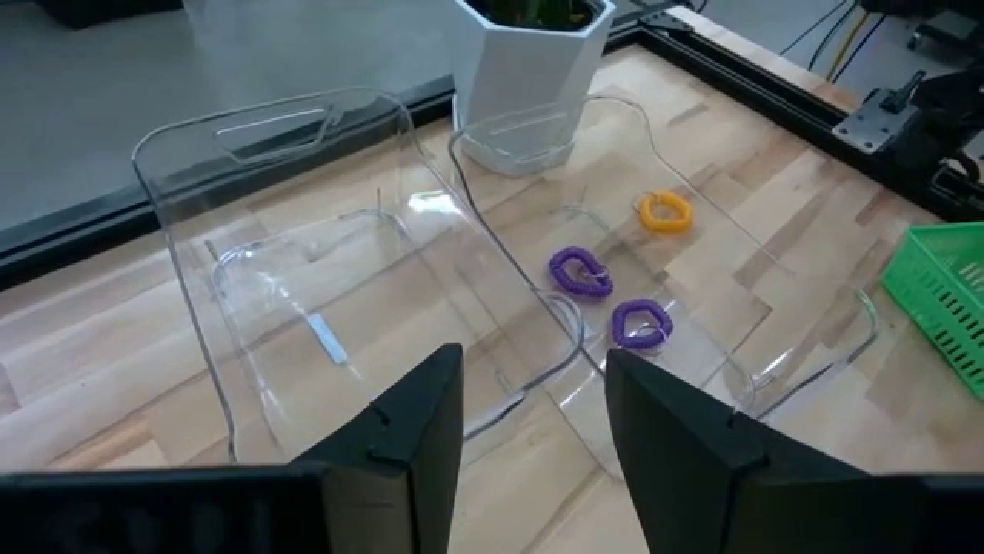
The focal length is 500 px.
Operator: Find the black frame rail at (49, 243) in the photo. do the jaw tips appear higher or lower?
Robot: lower
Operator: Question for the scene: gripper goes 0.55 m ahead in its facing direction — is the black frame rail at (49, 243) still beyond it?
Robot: nope
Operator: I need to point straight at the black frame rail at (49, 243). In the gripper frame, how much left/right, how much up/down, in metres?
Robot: left: 0.32; down: 0.04
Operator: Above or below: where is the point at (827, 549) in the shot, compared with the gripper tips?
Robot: below
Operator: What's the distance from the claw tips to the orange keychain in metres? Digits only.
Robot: 0.38
